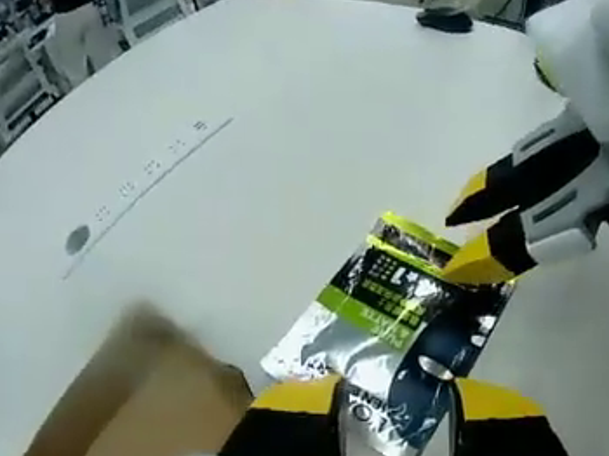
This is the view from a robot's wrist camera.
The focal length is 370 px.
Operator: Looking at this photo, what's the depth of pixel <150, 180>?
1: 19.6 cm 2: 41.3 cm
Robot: 2
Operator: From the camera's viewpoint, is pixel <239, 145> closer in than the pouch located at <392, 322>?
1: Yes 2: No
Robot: 2
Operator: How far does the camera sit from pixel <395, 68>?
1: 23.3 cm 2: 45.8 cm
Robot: 2
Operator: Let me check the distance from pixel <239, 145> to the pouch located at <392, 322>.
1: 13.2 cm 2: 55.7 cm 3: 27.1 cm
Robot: 3
